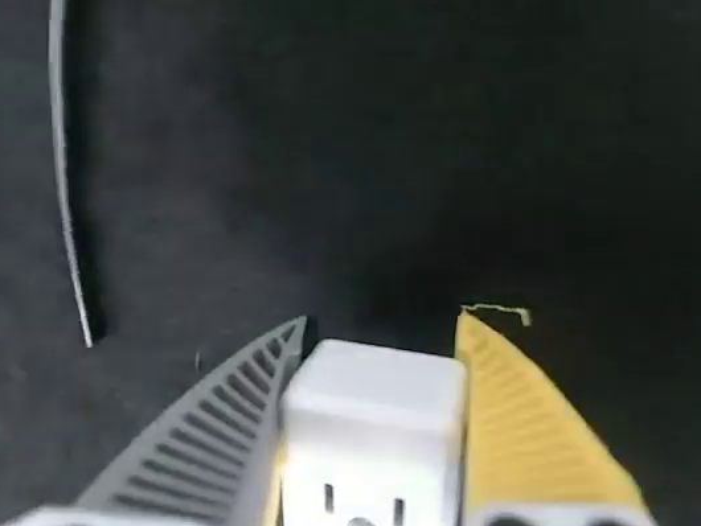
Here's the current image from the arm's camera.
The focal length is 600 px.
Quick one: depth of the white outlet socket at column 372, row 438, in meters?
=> 0.095
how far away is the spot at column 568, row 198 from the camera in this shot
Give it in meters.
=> 0.127
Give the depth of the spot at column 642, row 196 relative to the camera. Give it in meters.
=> 0.126
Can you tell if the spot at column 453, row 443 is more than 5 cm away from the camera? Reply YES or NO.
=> YES
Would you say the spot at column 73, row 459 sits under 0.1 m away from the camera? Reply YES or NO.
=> NO
